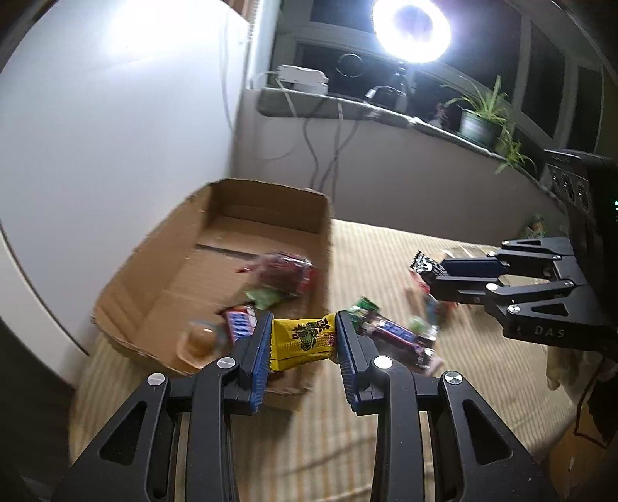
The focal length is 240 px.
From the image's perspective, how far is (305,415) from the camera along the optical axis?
0.506ft

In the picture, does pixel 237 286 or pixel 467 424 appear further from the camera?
pixel 237 286

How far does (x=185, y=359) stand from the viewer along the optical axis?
0.16 m

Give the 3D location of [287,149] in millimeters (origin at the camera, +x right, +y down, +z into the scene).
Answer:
(-49, -296, 612)

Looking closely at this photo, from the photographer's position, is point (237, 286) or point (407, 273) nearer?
point (237, 286)

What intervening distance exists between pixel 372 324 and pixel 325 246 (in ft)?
0.31

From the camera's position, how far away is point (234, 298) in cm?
22.9

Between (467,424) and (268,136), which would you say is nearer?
(467,424)

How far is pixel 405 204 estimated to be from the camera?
68.7 cm

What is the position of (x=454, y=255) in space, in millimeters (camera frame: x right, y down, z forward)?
(228, -1, 313)

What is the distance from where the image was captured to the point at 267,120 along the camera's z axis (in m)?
0.56

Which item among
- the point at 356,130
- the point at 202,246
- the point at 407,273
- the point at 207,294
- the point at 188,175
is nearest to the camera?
the point at 207,294

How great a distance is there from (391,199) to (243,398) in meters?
0.71

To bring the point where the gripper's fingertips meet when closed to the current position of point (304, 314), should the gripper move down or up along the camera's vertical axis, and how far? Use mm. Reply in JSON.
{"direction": "down", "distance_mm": 22}

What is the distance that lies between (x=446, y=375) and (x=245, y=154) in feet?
2.23

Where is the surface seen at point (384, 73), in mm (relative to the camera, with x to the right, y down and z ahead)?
(631, -1455, 1398)

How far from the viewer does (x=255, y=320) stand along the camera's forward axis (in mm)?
188

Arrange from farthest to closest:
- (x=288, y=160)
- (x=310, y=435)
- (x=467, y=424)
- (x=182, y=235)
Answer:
(x=288, y=160) > (x=182, y=235) > (x=310, y=435) > (x=467, y=424)

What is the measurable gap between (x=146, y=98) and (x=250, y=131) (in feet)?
1.38

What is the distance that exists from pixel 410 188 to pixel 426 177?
0.06 m

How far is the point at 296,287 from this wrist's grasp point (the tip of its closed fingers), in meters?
0.10

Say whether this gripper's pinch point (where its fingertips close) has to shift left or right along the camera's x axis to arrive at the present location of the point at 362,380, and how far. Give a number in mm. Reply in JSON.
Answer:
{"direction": "right", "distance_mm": 20}

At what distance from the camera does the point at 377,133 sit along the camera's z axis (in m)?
0.56

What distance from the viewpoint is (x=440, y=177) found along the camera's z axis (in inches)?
24.56

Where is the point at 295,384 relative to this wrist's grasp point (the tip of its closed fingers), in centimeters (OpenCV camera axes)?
(-0.8, 6.8, 4.0)

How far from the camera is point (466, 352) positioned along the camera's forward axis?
8.43 inches

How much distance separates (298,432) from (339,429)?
0.104 ft
